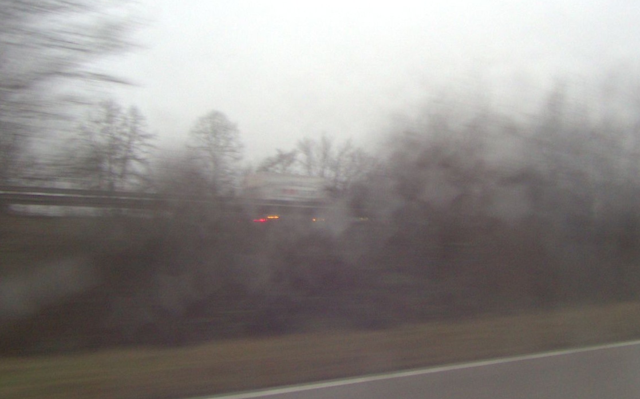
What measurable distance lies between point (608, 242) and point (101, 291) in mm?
15942

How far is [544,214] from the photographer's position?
14242 mm

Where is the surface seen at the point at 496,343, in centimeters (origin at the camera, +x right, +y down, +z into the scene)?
(238, 187, 744)

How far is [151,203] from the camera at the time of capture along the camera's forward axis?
1031cm

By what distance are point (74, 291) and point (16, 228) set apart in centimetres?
260

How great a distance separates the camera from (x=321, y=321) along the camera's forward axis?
9.82 m

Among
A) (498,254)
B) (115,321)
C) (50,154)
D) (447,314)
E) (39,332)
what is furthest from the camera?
(498,254)

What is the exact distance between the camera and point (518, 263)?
13545mm

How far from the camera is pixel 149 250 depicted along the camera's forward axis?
393 inches

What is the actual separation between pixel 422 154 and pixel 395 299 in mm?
4466

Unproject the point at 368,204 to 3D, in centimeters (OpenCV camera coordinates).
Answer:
(120, 12, 1378)

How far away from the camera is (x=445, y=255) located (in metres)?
14.0

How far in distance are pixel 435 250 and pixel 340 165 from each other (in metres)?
6.39

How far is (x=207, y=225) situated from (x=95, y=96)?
3.90 metres

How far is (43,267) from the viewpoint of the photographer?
8.90 metres

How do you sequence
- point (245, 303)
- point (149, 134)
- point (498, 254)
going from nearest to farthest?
point (245, 303)
point (498, 254)
point (149, 134)

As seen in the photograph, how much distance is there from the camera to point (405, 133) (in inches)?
560

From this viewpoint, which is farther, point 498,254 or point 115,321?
point 498,254

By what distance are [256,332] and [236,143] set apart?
4359 mm

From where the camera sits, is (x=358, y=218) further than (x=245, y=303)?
Yes

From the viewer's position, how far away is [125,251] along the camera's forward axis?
980cm

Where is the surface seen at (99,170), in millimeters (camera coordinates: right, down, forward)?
(-3910, -496, 10187)

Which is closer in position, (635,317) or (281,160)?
(635,317)
